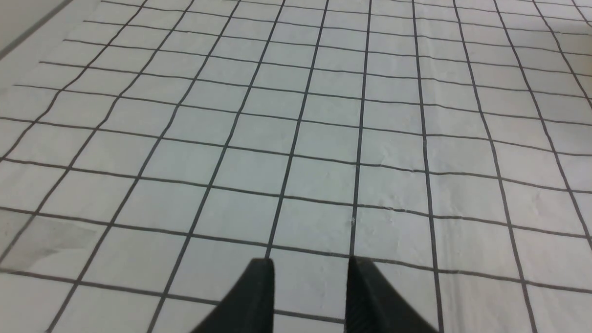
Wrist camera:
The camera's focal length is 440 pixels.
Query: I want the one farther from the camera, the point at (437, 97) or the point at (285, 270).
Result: the point at (437, 97)
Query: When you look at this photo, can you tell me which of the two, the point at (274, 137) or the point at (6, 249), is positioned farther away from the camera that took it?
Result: the point at (274, 137)
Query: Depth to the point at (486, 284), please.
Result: 24.9cm
